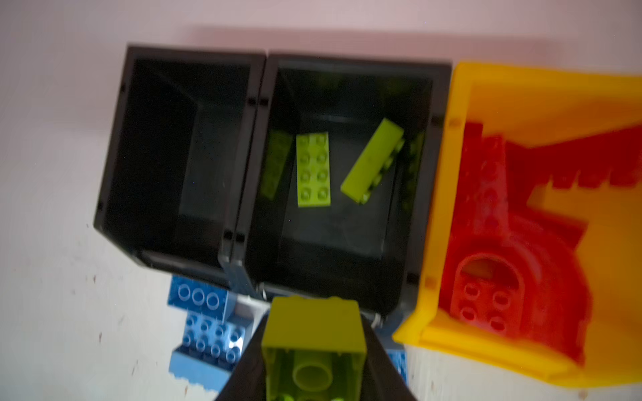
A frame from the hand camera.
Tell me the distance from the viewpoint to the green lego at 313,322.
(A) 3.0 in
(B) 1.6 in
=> (A) 3.0 in
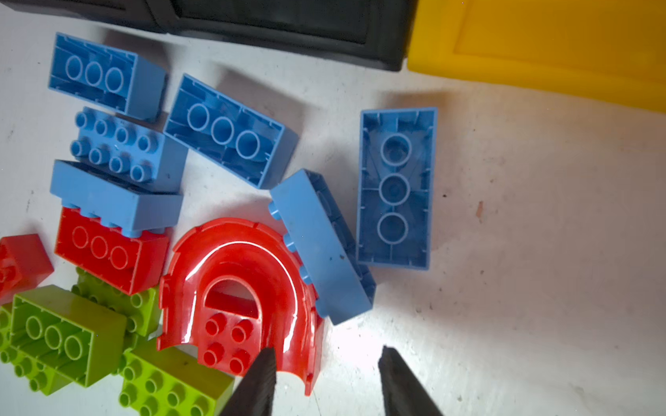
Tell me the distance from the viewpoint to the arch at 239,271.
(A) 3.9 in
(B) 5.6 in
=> (B) 5.6 in
